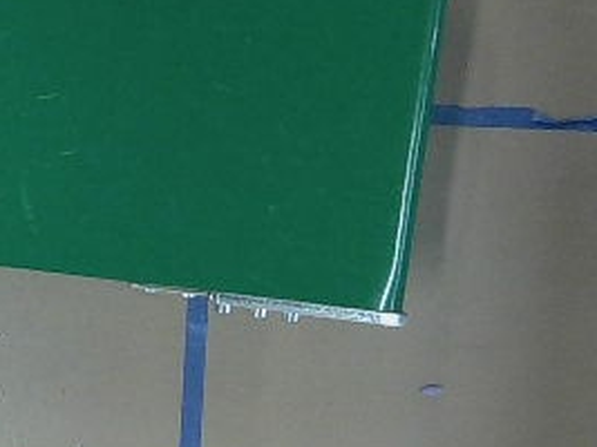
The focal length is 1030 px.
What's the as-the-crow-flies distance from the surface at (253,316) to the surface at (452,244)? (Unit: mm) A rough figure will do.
101 millimetres
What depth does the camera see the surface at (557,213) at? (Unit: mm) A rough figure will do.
519 millimetres
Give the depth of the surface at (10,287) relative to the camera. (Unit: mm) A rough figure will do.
470 millimetres
